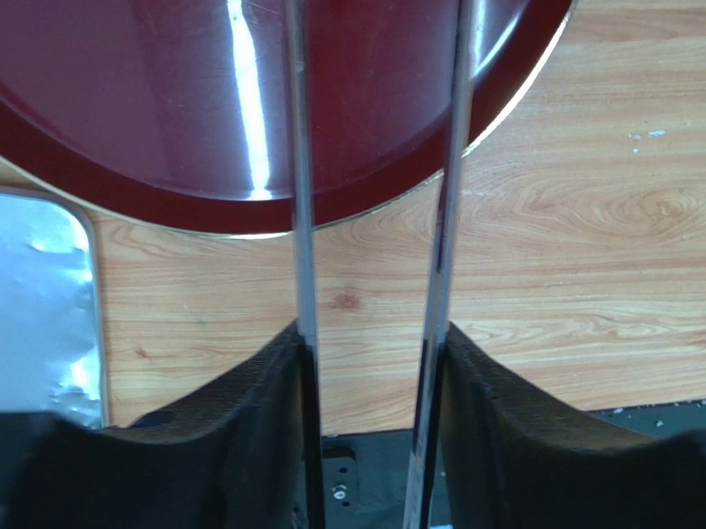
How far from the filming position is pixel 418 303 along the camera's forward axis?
0.975ft

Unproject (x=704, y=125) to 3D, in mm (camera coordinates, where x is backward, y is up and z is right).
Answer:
(-252, 77, 193)

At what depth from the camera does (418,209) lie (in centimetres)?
26.7

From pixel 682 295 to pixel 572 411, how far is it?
0.294 m

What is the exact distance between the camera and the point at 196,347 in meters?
0.303

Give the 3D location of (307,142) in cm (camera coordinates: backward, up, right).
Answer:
(-23.8, 6.0, -2.2)

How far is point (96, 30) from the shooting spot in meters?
0.213

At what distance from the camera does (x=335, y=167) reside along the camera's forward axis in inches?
9.75

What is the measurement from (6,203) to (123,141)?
0.234 feet

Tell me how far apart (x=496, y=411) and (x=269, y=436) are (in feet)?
0.122

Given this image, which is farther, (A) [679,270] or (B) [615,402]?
(B) [615,402]

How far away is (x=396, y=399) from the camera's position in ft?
1.102

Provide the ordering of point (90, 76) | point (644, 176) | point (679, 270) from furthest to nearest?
point (679, 270), point (644, 176), point (90, 76)

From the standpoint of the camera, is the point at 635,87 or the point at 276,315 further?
the point at 276,315

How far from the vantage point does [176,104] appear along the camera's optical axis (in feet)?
0.755

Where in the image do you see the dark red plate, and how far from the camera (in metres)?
(120,99), 0.228 metres

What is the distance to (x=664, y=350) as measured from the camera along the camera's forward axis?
331mm

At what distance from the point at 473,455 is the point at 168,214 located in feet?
0.663
